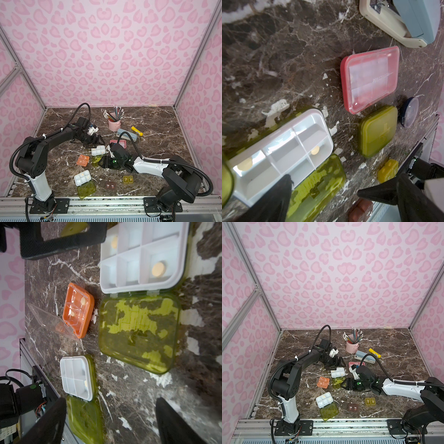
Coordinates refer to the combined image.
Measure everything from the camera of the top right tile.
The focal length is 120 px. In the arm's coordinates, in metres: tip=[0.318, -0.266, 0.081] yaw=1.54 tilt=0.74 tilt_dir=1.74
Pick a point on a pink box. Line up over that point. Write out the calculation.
Pink box: pixel (370, 78)
Where the gripper would land: (312, 150)
Error right in the picture ≈ 0.083 m
Error up in the picture ≈ 0.063 m
Picture right, in the arm's axes = (cos(yaw), sin(yaw)) = (cos(1.54), sin(1.54)) = (0.031, 1.000)
Picture up, in the arm's axes = (-sin(yaw), cos(yaw)) = (-1.000, 0.031)
Move = error right * picture right + error up * picture up = 0.083 * (0.031, 1.000) + 0.063 * (-1.000, 0.031) = (-0.060, 0.085) m
Target = tip + move = (0.318, -0.266) + (-0.060, 0.085) = (0.258, -0.181) m
Distance to move = sqrt((-0.060)^2 + 0.085^2) = 0.104 m
Lined up already (within 0.02 m)? 0.104 >= 0.02, so no
